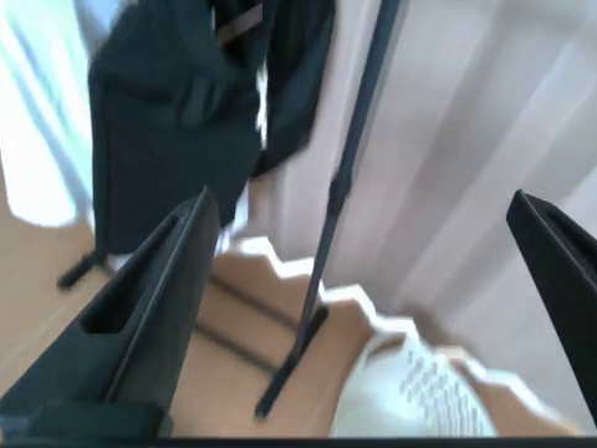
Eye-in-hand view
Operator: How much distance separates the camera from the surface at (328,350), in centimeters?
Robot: 127.4 cm
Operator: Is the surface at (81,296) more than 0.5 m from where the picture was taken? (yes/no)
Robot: yes
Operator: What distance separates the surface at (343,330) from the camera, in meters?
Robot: 1.316 m
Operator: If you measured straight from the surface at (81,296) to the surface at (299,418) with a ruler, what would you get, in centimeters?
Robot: 79.4 cm
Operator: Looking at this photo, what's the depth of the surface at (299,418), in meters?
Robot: 1.164 m
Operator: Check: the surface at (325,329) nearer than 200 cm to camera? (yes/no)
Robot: yes
